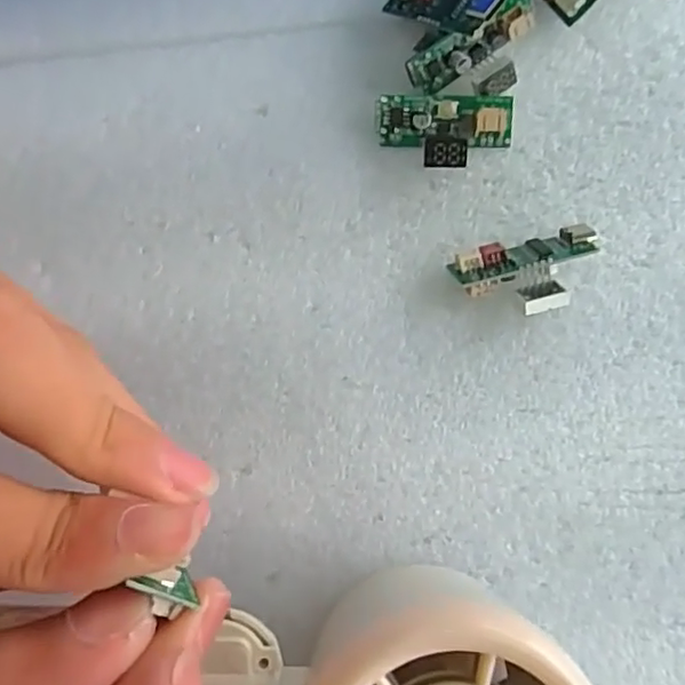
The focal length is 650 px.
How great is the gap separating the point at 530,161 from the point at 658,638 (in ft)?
0.425

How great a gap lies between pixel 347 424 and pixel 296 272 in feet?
0.146

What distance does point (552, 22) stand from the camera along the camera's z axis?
195 mm

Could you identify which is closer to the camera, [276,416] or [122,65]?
[276,416]

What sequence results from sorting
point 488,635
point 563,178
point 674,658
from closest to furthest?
point 488,635
point 674,658
point 563,178

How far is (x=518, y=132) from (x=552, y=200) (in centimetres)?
2.3

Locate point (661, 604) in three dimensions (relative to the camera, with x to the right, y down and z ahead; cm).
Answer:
(7.9, 6.5, 16.1)

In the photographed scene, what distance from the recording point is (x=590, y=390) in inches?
6.73

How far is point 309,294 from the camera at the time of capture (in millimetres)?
180

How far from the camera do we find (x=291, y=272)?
7.16 inches

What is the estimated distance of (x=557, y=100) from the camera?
0.189 metres

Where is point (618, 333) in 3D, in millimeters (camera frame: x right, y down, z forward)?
(74, -2, 174)

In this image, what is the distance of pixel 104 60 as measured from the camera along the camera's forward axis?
0.197m

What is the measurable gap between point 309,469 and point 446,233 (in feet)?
0.246

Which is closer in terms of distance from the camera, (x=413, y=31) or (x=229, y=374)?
(x=229, y=374)

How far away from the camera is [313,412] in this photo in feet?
0.564

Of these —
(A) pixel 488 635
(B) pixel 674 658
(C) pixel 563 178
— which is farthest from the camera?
(C) pixel 563 178

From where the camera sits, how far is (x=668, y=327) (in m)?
0.175

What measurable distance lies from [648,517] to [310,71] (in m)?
0.156

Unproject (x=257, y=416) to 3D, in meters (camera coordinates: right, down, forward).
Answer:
(-0.022, 0.019, 0.172)

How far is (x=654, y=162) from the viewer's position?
0.609 feet

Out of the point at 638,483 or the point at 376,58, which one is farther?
the point at 376,58

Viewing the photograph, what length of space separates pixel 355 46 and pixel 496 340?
100 millimetres
